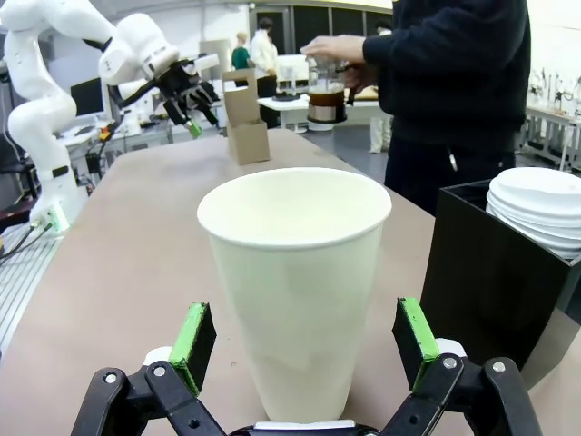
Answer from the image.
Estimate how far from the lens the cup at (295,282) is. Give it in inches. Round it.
5
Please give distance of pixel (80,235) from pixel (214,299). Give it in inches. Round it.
13
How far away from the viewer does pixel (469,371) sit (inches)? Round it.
3
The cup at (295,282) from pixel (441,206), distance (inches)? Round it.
5
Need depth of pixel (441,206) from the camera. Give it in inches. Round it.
8
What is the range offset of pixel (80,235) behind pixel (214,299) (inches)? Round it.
6
